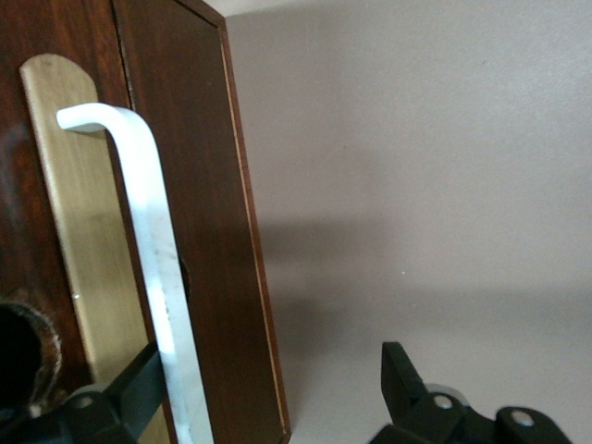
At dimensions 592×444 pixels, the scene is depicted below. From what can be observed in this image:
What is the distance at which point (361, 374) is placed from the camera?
27.8 cm

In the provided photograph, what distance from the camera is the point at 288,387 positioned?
302 millimetres

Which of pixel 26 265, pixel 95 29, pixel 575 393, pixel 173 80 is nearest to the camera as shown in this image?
pixel 26 265

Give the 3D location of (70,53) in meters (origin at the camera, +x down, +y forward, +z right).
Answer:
(-0.070, 0.143, -0.092)

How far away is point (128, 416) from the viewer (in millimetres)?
114

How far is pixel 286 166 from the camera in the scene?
0.886 ft

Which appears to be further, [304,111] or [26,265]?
[304,111]

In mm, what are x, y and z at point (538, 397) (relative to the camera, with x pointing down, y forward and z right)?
(115, 238, 160)

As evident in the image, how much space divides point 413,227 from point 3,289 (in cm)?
21.9

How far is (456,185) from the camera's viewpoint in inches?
9.18

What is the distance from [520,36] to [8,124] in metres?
0.256

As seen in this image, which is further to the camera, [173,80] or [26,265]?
[173,80]

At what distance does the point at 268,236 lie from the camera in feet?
0.933

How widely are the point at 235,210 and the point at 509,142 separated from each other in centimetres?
18.5

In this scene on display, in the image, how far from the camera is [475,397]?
251 mm

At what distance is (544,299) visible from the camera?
0.227 meters

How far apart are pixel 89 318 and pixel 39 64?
0.095 metres

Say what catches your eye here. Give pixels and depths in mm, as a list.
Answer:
- brass-coloured backplate (83, 251): 137 mm
